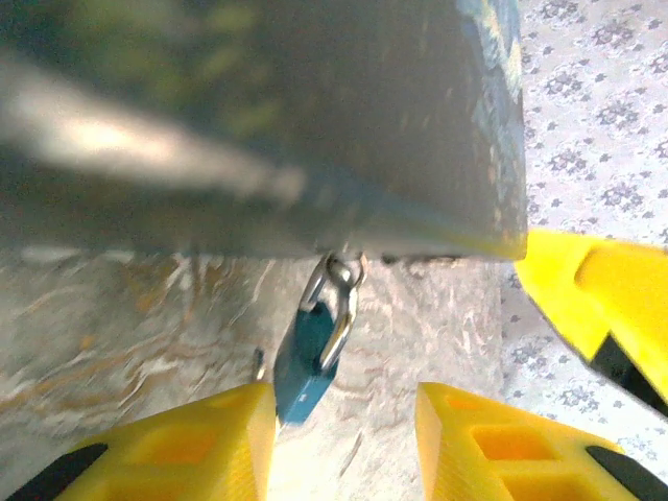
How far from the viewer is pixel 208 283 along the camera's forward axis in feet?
0.37

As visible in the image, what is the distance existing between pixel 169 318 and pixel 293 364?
0.03 m

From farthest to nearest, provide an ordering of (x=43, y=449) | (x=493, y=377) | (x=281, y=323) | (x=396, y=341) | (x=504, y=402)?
(x=504, y=402), (x=493, y=377), (x=396, y=341), (x=281, y=323), (x=43, y=449)

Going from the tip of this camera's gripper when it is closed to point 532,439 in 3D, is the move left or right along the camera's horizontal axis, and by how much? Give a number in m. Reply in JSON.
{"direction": "right", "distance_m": 0.032}

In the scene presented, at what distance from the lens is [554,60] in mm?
591

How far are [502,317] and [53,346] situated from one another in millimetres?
623

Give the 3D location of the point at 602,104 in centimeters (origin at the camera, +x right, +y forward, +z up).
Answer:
(37.5, 56.1, 20.2)

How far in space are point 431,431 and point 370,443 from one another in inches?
5.21

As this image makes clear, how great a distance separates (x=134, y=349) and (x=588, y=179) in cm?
63.7

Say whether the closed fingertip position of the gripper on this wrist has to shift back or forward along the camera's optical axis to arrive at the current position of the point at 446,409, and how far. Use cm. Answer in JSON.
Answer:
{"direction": "back", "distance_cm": 1.8}

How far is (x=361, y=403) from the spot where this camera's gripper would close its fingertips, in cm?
10.5

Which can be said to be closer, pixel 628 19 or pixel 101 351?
pixel 101 351

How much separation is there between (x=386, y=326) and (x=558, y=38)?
0.59 m

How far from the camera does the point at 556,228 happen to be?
1.917ft

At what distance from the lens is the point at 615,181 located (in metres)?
0.55

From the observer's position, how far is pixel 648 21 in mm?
540

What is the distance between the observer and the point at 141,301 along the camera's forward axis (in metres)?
0.10

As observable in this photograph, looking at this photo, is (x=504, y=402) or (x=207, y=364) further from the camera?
(x=504, y=402)

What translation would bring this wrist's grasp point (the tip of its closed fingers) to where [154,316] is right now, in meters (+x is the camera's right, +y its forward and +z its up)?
(-0.045, 0.005, 0.019)

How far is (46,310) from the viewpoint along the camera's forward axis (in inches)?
3.05

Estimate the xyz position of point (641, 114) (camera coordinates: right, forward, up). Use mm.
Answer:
(413, 540, 182)

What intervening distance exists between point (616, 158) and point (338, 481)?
0.59 meters

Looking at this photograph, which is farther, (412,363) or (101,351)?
(412,363)

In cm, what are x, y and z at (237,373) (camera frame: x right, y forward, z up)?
(-2.8, 12.2, -3.7)

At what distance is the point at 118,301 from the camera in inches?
3.55

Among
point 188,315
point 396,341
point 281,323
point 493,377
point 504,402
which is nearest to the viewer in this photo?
point 188,315

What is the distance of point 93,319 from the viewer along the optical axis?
0.09 metres
